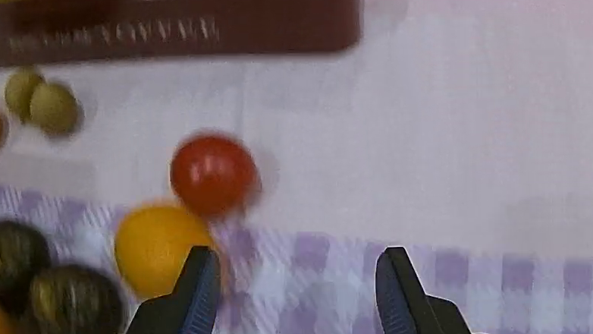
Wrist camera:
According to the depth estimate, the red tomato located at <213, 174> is 15.6 cm from the camera.
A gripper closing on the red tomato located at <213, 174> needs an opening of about 2.9 cm.
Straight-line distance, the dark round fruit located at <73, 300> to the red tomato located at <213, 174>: 6.7 cm.
